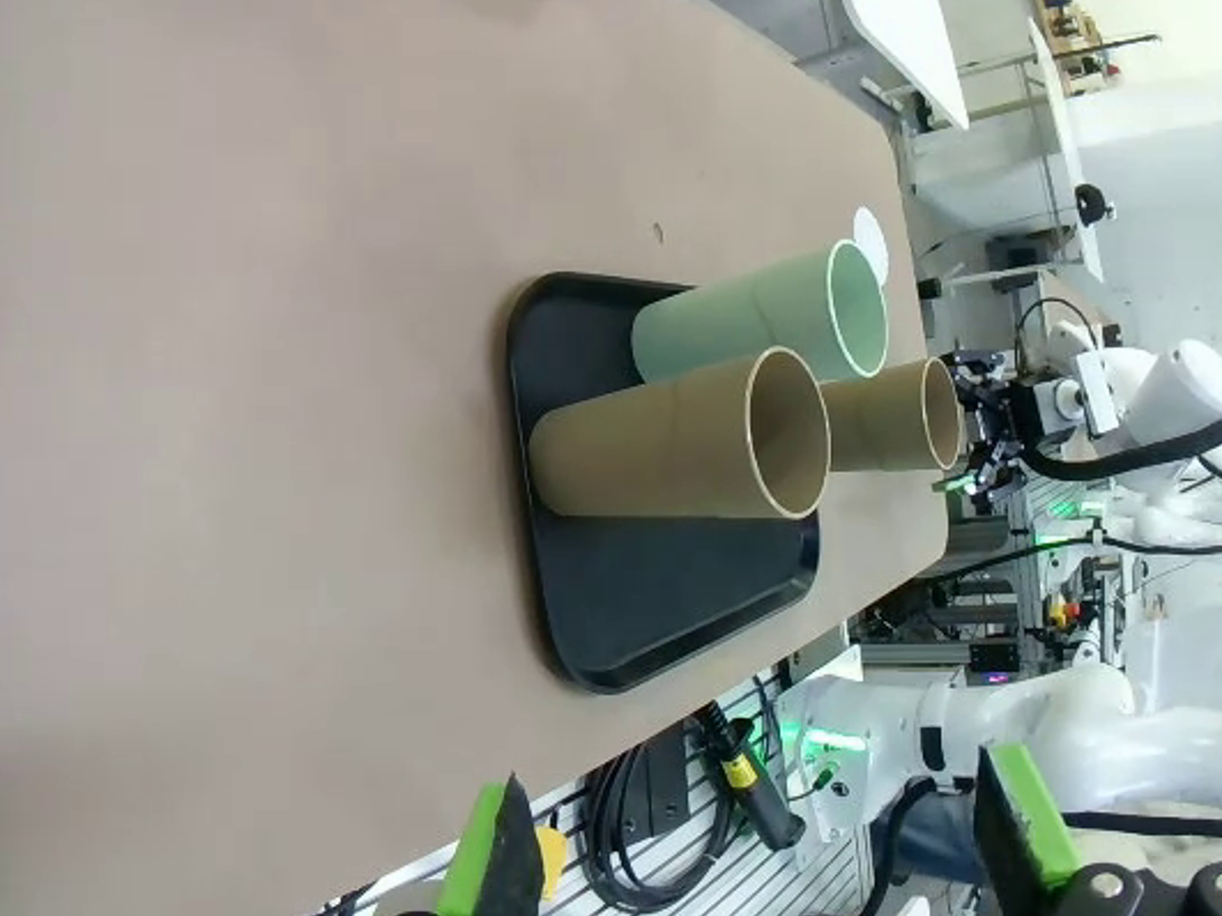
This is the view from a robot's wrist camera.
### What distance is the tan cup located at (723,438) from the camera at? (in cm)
It's about 39 cm away.

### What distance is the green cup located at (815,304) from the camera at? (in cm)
It's about 48 cm away.

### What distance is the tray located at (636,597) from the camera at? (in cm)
It's about 55 cm away.

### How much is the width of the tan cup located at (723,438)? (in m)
I'd estimate 0.07 m.

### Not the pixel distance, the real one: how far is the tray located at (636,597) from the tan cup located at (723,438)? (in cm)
Around 20 cm.

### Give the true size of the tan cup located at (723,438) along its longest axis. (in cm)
Roughly 17 cm at its longest.

